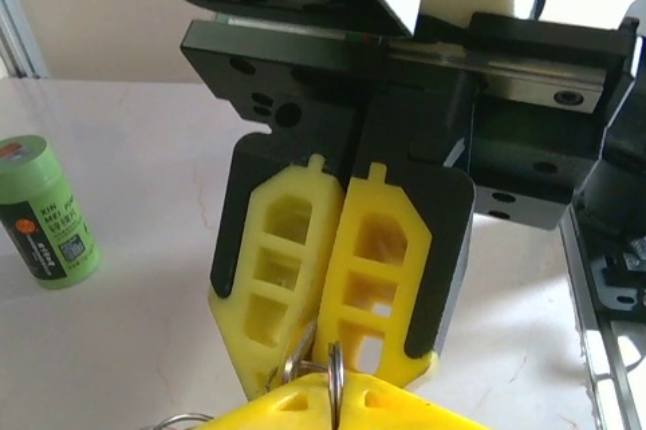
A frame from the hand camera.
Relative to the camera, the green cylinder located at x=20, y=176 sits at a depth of 34.0 cm.
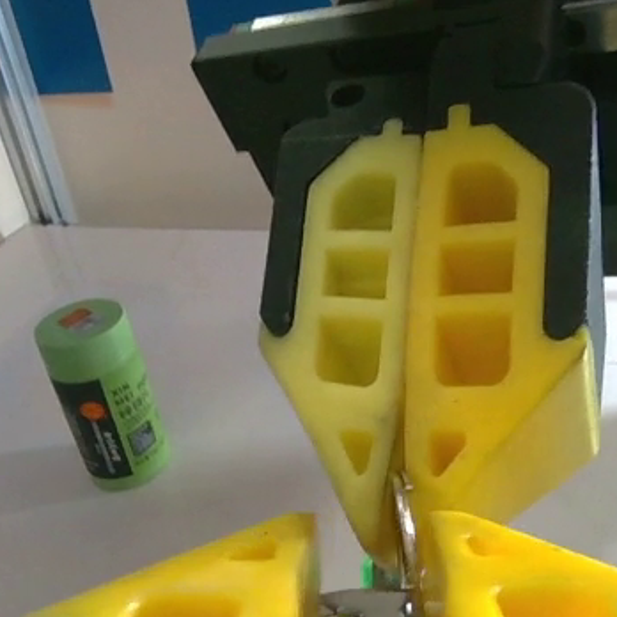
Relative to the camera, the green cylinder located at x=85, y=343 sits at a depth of 36.9 cm.
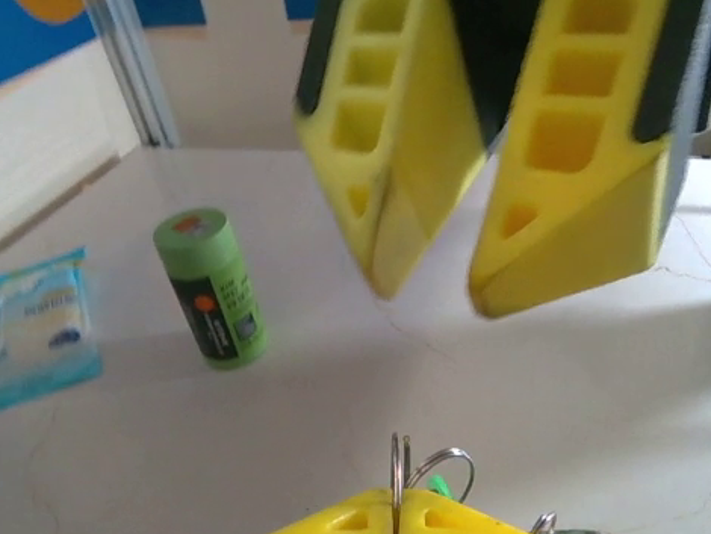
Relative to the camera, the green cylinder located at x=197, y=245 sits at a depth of 36.9 cm.
